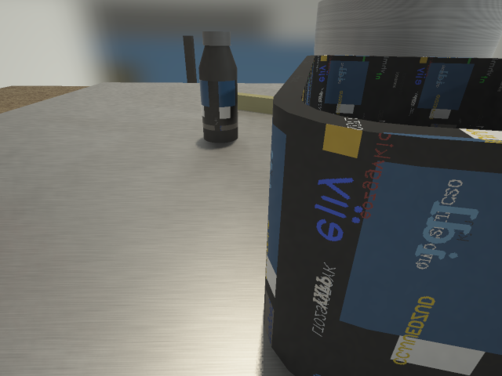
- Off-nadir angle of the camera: 62 deg
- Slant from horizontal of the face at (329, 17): 89 deg
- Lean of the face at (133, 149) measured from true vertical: 90 deg
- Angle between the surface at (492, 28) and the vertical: 1 deg
